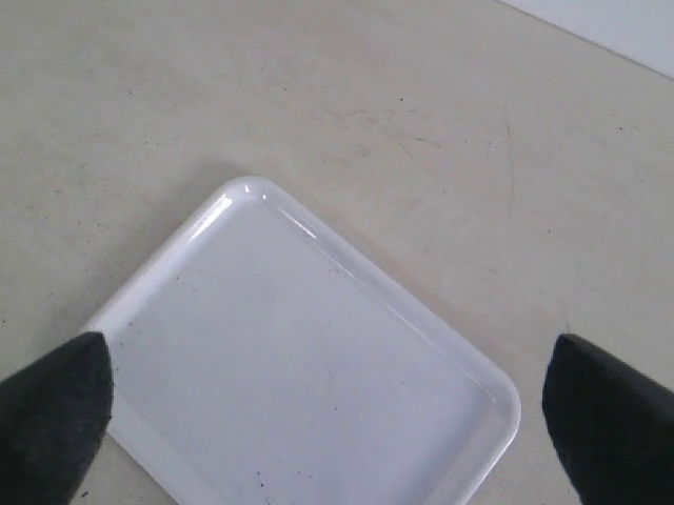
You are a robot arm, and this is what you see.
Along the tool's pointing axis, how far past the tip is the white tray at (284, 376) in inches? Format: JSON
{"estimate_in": 7.5}
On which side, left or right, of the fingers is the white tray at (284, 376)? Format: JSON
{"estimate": "left"}
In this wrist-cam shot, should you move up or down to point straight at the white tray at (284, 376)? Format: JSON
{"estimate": "down"}
